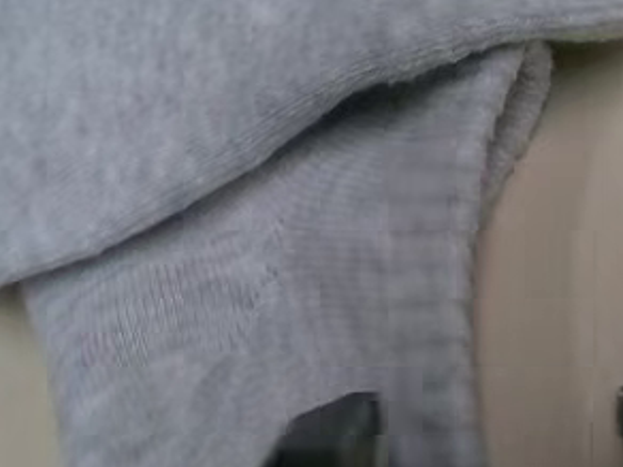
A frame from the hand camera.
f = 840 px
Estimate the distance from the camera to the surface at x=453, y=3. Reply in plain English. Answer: Roughly 0.108m from the viewpoint.
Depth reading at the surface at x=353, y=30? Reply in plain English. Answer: 0.116m, roughly.
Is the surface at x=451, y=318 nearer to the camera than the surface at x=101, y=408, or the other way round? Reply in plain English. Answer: The surface at x=451, y=318.
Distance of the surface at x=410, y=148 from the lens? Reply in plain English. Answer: Close to 0.113m.
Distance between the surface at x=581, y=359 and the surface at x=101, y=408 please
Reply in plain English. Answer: About 0.065m, straight-line.
